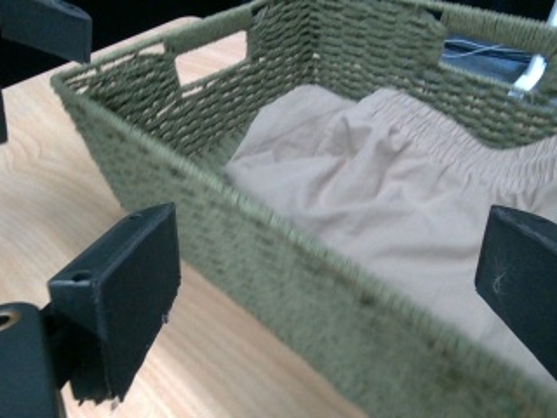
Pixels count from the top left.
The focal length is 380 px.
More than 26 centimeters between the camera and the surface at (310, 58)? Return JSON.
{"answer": true}
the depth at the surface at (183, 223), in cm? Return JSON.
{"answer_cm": 22.2}
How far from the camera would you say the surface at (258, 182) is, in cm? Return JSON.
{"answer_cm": 28.8}
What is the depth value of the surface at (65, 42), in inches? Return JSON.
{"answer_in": 7.4}
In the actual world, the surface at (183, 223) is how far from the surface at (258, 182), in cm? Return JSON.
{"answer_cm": 8.2}
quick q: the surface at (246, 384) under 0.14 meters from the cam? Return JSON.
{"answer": false}
